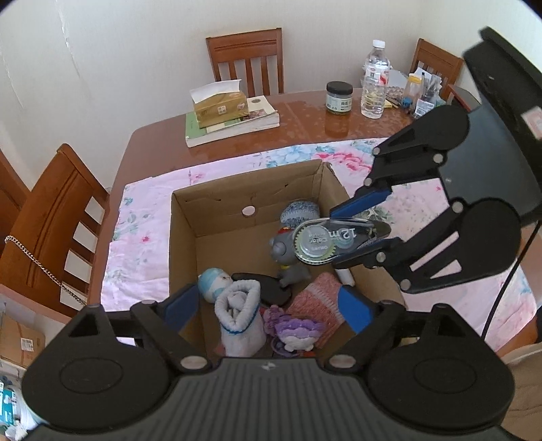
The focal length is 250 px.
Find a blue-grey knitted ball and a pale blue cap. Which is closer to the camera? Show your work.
Blue-grey knitted ball: pixel (300, 210), depth ≈ 36.5 cm
Pale blue cap: pixel (208, 282), depth ≈ 30.6 cm
Depths: 30.6 < 36.5
Answer: pale blue cap
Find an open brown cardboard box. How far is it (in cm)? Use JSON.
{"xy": [181, 237], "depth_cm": 31.5}
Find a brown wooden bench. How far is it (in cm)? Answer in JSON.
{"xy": [305, 115], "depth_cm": 62.1}
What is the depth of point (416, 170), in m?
0.155
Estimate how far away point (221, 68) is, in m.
1.116
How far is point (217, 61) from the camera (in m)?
1.071
